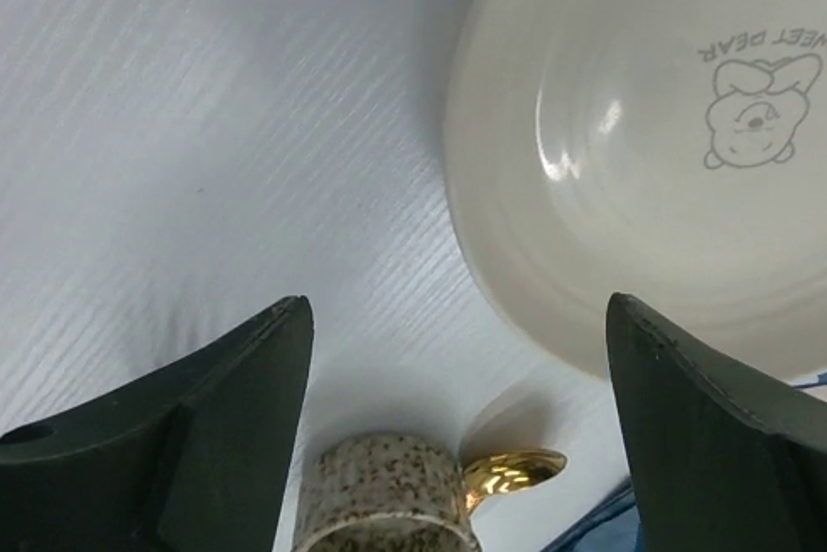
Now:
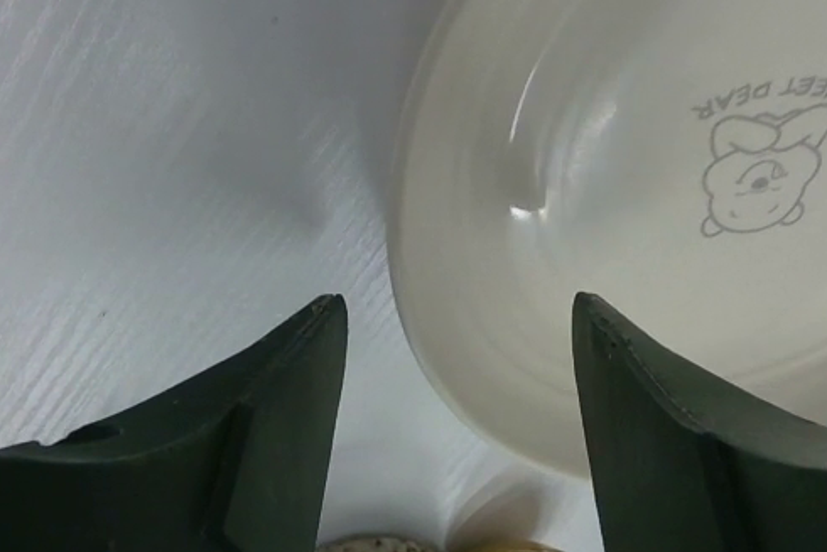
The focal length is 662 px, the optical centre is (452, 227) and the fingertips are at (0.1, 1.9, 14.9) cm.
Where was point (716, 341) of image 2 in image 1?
[723, 268]
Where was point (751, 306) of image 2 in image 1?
[747, 240]
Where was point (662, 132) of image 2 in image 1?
[672, 69]
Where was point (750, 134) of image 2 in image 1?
[747, 77]
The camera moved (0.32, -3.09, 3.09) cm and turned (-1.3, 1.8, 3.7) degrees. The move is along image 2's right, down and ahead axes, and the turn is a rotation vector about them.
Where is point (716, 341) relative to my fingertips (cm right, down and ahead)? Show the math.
In image 1: (723, 268)
Lens distortion: small
With the camera's turn undone = (723, 268) rotated by (1.3, -1.8, -3.7) degrees = (700, 236)
Parallax in y = 236 - 341 = -105 px
Pixels from centre = 236 - 227 = 9 px
Depth = (focal length * move down - pixels from centre * move ahead) / parallax = (662 * (-3.09) - 9 * 3.09) / (-105) = (-2045.58 - 27.81) / (-105) = -2073.39 / (-105) = 19.7 cm
Right of the camera = (x - centre x) * depth / focal length = (716 - 452) * 19.7 / 662 = 7.9 cm
Down from the camera = (y - centre y) * depth / focal length = (341 - 227) * 19.7 / 662 = 3.4 cm
From the fingertips = (right, down, depth) - fingertips = (7.9, 3.4, 19.7) - (0.1, 1.9, 14.9) = (7.8, 1.5, 4.8) cm
Between the fingers? no
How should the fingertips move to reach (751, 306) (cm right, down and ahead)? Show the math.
In image 1: (747, 240)
Lens distortion: small
With the camera's turn undone = (747, 240) rotated by (1.3, -1.8, -3.7) degrees = (722, 207)
Parallax in y = 207 - 306 = -99 px
Pixels from centre = 207 - 227 = -20 px
Depth = (focal length * move down - pixels from centre * move ahead) / parallax = (662 * (-3.09) - (-20) * 3.09) / (-99) = (-2045.58 - (-61.8)) / (-99) = -1983.78 / (-99) = 20.0 cm
Right of the camera = (x - centre x) * depth / focal length = (751 - 452) * 20.0 / 662 = 9.0 cm
Down from the camera = (y - centre y) * depth / focal length = (306 - 227) * 20.0 / 662 = 2.4 cm
From the fingertips = (right, down, depth) - fingertips = (9.0, 2.4, 20.0) - (0.1, 1.9, 14.9) = (8.9, 0.5, 5.1) cm
Between the fingers? no
